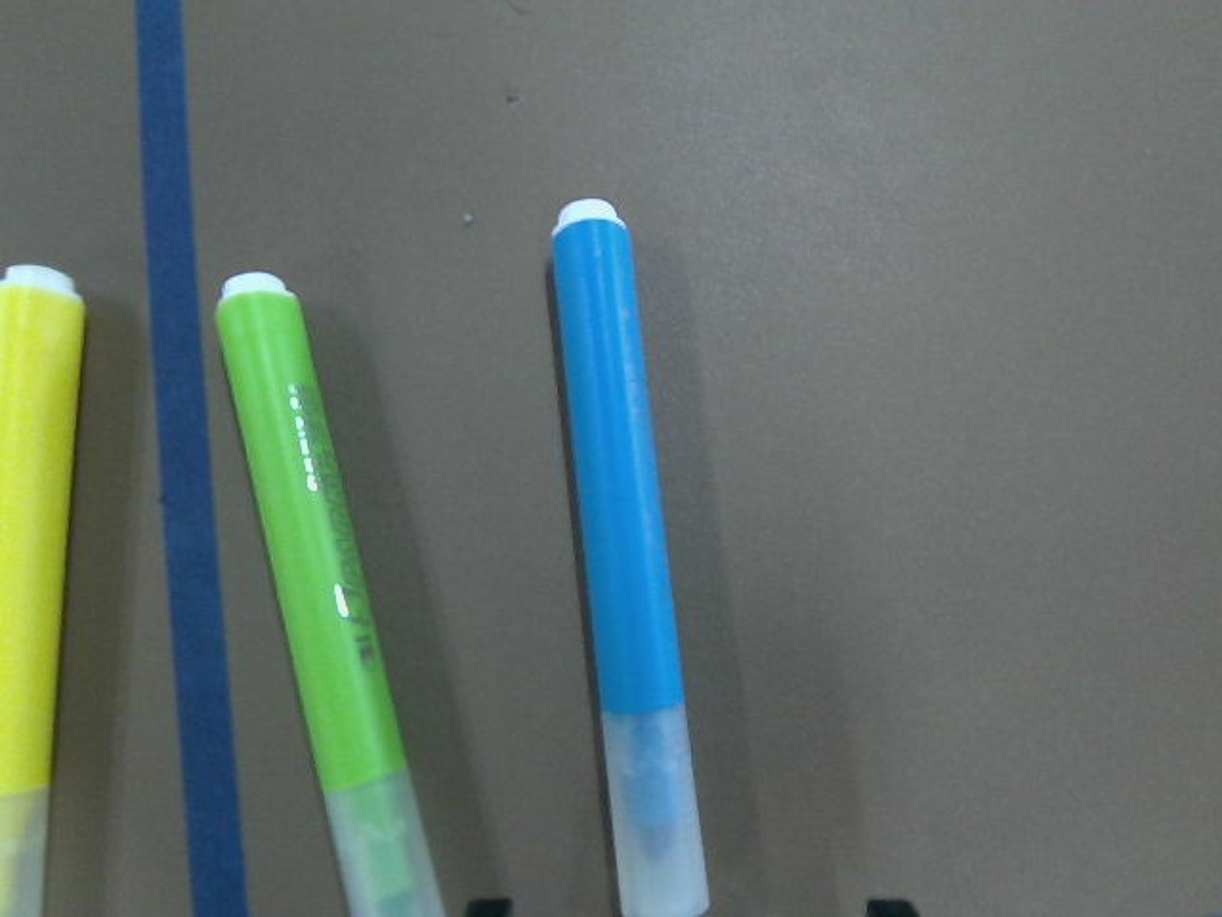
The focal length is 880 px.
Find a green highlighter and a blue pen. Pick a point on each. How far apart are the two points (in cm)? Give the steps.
Green highlighter: at (388, 874), depth ≈ 14.8 cm
Blue pen: at (652, 788), depth ≈ 14.5 cm
Difference in the image plane ≈ 4.7 cm
Depth difference = 14.8 − 14.5 = 0.3 cm
Straight-line distance = √(difference in the image plane² + depth difference²) = √(4.7² + 0.3²) = 4.7 cm
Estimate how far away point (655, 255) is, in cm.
18.0
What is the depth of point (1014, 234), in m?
0.182
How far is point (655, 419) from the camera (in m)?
0.174
